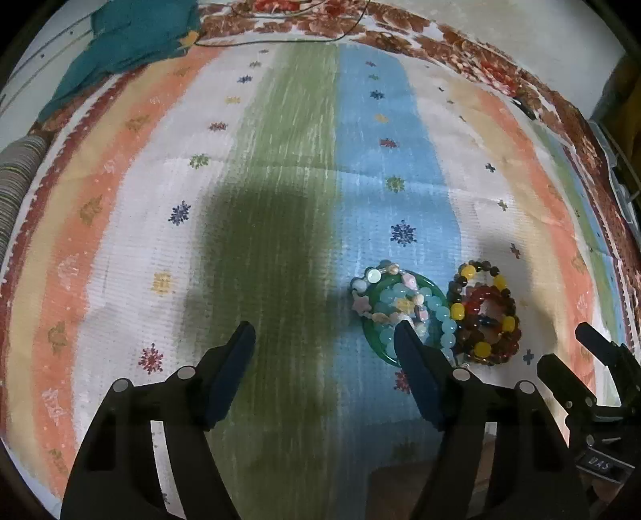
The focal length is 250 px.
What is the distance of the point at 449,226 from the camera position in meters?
0.208

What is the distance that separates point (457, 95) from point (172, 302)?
1.760ft

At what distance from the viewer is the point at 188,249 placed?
0.166 metres

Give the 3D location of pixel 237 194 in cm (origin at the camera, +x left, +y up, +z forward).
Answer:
(7.3, 5.8, 19.0)

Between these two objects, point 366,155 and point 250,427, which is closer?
point 250,427

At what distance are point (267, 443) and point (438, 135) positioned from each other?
36.4cm

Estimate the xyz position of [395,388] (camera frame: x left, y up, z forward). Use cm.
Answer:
(-5.0, -8.8, 15.4)

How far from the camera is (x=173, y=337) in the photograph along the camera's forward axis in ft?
0.462

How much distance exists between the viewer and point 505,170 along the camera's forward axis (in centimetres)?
26.4

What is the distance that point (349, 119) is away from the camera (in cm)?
24.9

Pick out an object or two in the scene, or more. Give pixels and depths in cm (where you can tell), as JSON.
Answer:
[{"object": "light-blue bead bracelet", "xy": [442, 315]}, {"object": "pastel shell-and-star bracelet", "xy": [362, 303]}, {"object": "green bangle", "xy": [431, 285]}, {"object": "striped mat", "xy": [280, 140], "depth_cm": 22.1}]

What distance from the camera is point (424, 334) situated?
17.1 cm

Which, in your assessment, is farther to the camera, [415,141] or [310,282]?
[415,141]

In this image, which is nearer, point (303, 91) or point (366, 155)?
point (366, 155)

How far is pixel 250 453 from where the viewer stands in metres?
0.119

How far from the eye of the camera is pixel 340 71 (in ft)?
0.971

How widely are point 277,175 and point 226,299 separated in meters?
0.115

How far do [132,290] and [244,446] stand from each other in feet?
0.459
